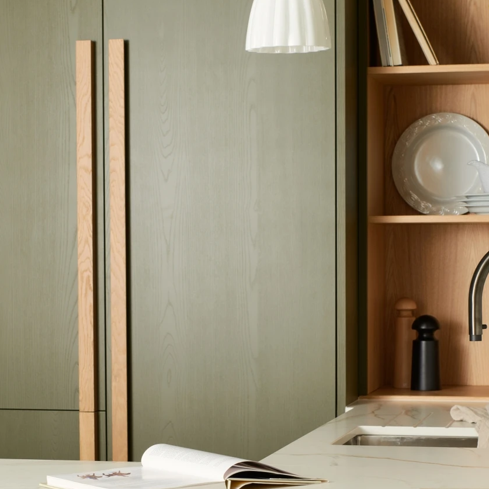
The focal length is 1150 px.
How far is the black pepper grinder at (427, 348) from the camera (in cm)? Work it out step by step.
Edges: (425, 314), (425, 391)
Actual span: about 22.4 cm
Apparent span = 391 - 314 = 77 px
Distance = focal length * actual span / apparent span = 1150 * 22.4 / 77 = 334.5 cm
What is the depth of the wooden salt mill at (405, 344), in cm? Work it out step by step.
Edges: (405, 298), (404, 389)
Actual span: about 27.4 cm
Apparent span = sqrt((405 - 404)^2 + (389 - 298)^2) = 91 px
Distance = focal length * actual span / apparent span = 1150 * 27.4 / 91 = 346.3 cm
